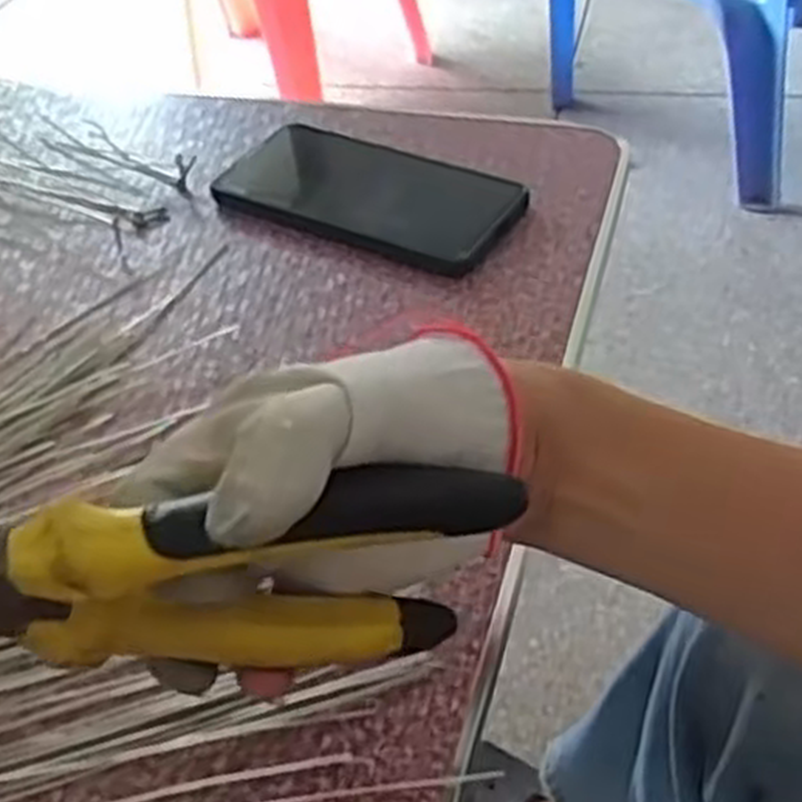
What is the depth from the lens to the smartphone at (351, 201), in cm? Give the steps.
Opposite edges: (233, 161), (505, 237)
Physical size across the view ~ 15.3 cm
Apparent size = sqrt((505 - 233)**2 + (237 - 161)**2) = 282 px
Focal length ~ 1070 px
Depth = focal length * physical size / apparent size = 1070 * 15.3 / 282 = 58.1 cm
